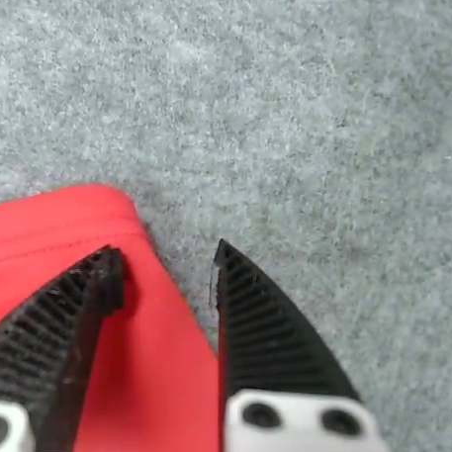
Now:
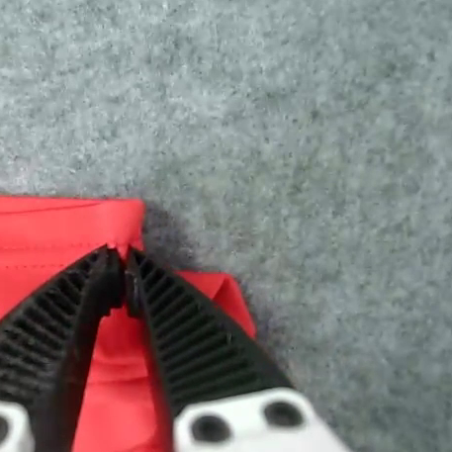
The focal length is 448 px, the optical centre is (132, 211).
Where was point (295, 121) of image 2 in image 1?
[366, 276]
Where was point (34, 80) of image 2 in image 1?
[157, 168]
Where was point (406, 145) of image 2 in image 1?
[444, 325]
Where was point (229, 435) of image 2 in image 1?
on the gripper
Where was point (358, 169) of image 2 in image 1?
[405, 333]
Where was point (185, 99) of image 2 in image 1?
[282, 228]
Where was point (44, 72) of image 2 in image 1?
[168, 164]
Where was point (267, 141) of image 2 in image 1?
[340, 286]
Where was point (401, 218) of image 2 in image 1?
[428, 384]
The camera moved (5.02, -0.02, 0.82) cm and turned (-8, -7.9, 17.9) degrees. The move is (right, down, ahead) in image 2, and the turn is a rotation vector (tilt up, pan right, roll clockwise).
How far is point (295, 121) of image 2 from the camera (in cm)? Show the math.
Match in image 1: (366, 276)
Lens distortion: small
Corrected for the turn = (366, 276) rotated by (8, 7.9, -17.9) degrees = (450, 125)
Shift in x = 450 - 295 = 155 px
Pixels from centre = 450 - 132 = 318 px
Depth = (focal length * move right - pixels from centre * move ahead) / shift = (448 * 5.02 - 318 * 0.82) / 155 = (2248.96 - 260.76) / 155 = 1988.2 / 155 = 12.8 cm
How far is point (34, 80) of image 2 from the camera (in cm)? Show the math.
Match in image 1: (157, 168)
Lens distortion: small
Corrected for the turn = (157, 168) rotated by (8, 7.9, -17.9) degrees = (195, 88)
Shift in x = 195 - 34 = 161 px
Pixels from centre = 195 - 132 = 63 px
Depth = (focal length * move right - pixels from centre * move ahead) / shift = (448 * 5.02 - 63 * 0.82) / 161 = (2248.96 - 51.66) / 161 = 2197.3 / 161 = 13.6 cm
